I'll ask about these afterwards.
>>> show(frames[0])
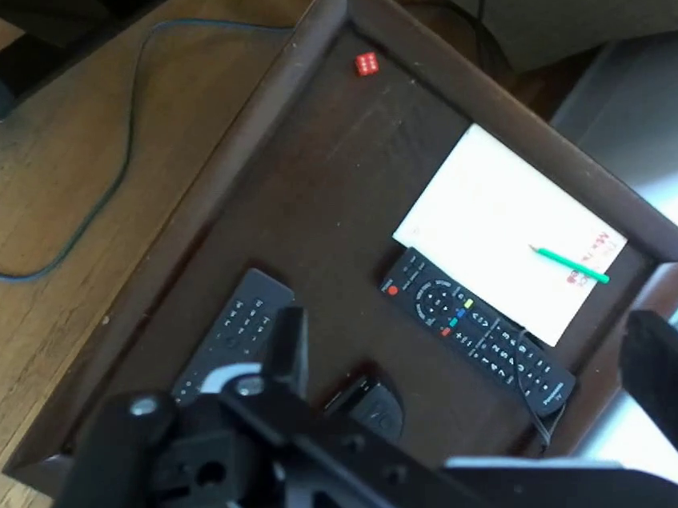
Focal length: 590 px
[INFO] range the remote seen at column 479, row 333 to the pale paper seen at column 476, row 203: 118 millimeters
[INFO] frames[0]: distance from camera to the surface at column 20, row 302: 1154 millimeters
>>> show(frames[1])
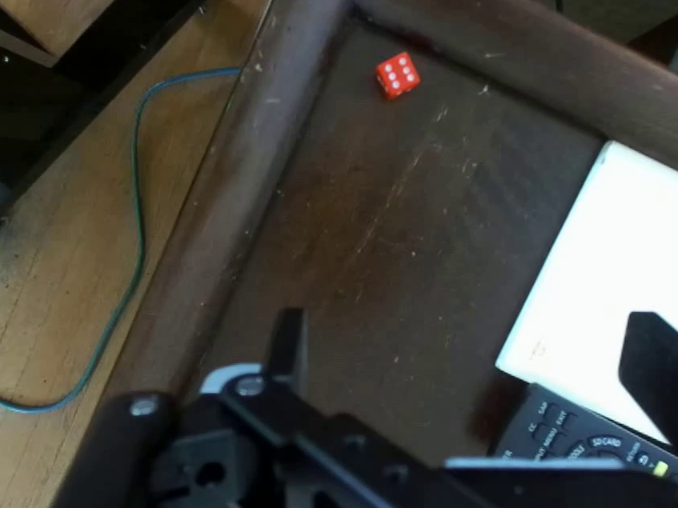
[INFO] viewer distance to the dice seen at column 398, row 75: 270 millimeters
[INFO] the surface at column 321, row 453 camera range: 88 millimeters
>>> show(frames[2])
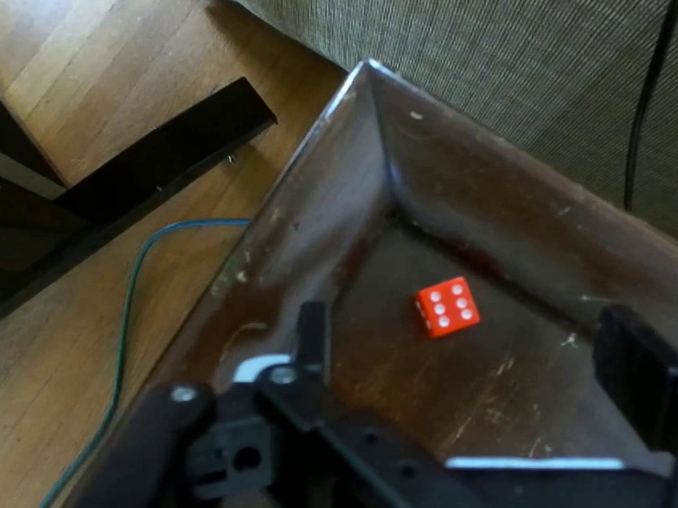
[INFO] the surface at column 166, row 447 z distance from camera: 96 millimeters
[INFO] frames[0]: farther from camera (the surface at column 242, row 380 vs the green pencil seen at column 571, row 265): the green pencil seen at column 571, row 265
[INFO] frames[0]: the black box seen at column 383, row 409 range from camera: 515 millimeters
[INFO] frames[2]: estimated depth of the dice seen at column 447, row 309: 183 millimeters
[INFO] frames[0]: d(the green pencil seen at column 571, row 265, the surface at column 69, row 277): 964 millimeters
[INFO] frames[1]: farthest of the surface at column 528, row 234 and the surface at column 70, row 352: the surface at column 70, row 352
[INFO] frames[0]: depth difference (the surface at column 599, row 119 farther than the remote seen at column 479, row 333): 506 millimeters
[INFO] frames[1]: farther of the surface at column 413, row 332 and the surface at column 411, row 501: the surface at column 413, row 332
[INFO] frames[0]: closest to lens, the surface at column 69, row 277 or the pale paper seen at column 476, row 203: the pale paper seen at column 476, row 203
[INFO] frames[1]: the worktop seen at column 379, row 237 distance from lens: 289 millimeters
